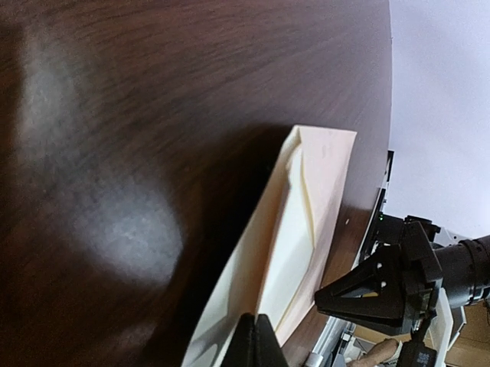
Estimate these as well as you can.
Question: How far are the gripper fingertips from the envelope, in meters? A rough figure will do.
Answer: 0.02 m

